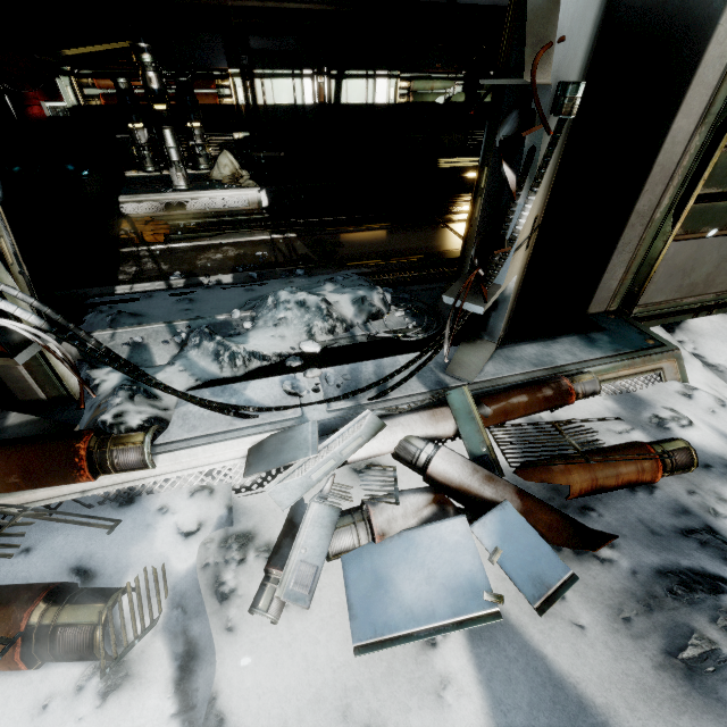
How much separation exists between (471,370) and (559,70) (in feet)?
6.61

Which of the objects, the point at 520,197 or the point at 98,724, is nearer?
the point at 98,724

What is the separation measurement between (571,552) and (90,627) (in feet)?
8.68

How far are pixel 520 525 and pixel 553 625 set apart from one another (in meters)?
0.53

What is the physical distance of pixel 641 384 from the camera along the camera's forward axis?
3.45 m

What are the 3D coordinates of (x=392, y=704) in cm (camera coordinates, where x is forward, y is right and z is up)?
(184, 15, -172)

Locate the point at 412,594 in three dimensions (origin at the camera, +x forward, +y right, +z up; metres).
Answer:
(1.99, 0.27, -1.27)

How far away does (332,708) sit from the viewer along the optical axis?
6.02 ft

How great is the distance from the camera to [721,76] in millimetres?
2779

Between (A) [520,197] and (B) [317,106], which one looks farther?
(B) [317,106]

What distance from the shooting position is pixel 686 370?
3.74 metres

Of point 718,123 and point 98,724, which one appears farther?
point 718,123

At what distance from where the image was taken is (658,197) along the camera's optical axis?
3311 millimetres

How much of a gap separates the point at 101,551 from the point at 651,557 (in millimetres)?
3298

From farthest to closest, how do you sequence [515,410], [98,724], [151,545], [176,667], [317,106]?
[317,106] > [515,410] > [151,545] > [176,667] > [98,724]

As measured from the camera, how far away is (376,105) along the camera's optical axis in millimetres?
9344

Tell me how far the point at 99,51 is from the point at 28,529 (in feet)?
30.1

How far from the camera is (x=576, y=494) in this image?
2463 millimetres

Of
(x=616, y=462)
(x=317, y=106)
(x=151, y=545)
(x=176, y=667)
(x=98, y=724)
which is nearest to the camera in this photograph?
(x=98, y=724)

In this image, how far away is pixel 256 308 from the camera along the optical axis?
13.1 feet

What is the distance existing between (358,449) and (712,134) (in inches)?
155

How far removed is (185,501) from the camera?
2.48m

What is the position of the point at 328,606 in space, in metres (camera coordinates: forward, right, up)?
(2.15, -0.20, -1.43)
